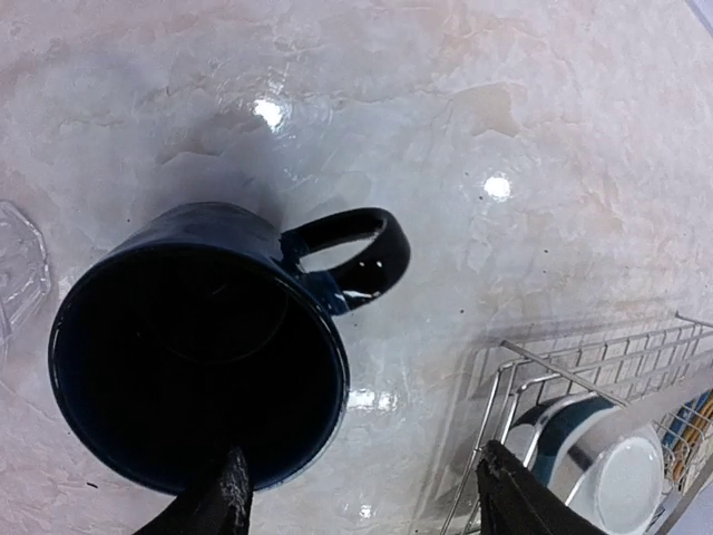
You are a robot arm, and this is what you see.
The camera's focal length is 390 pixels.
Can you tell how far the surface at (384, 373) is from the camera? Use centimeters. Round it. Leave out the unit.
22
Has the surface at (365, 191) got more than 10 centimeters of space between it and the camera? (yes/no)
yes
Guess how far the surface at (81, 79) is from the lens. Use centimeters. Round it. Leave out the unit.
13
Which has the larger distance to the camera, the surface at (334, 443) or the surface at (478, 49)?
surface at (334, 443)
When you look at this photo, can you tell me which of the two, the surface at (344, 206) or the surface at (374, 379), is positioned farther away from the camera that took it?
surface at (374, 379)
